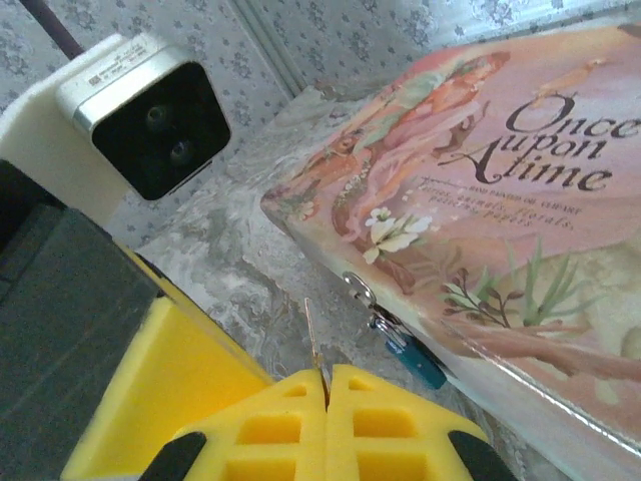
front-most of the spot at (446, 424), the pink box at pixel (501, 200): spot at (446, 424)
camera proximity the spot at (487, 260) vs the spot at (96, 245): spot at (96, 245)
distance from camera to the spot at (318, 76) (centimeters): 73.7
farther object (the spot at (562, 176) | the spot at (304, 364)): spot at (304, 364)
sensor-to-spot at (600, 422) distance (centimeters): 8.6
